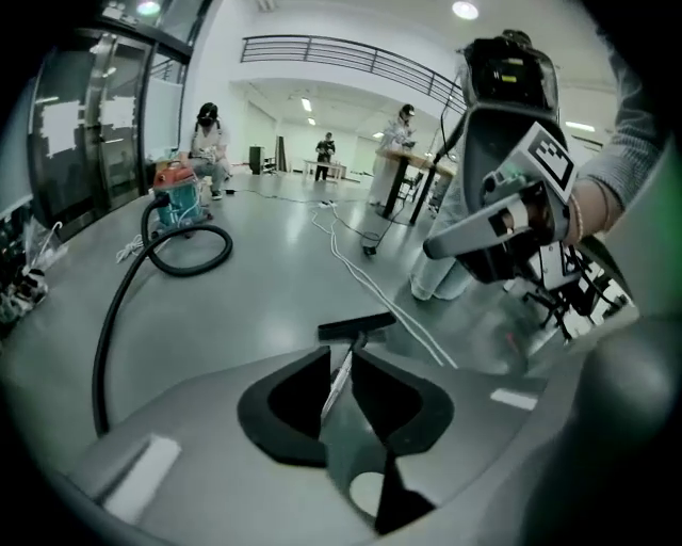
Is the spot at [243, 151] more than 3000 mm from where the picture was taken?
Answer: Yes
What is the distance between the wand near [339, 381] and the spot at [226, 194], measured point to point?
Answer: 224.9 cm
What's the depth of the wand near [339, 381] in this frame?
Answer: 37.4 cm
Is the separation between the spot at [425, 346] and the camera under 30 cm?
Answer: No
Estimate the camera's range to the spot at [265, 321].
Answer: 50.2 cm
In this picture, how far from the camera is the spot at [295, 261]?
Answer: 80.5 cm
